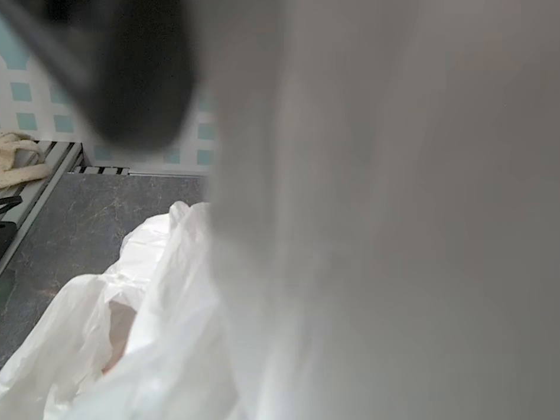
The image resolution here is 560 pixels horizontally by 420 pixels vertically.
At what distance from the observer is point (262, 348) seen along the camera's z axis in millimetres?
67

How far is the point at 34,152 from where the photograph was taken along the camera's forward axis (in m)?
0.588

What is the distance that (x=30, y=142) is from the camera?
59.5 cm

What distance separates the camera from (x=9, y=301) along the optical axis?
41.3 cm

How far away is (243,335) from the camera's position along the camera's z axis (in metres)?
0.070

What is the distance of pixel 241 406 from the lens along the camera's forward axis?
0.068m

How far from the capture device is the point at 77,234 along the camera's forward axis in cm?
49.8
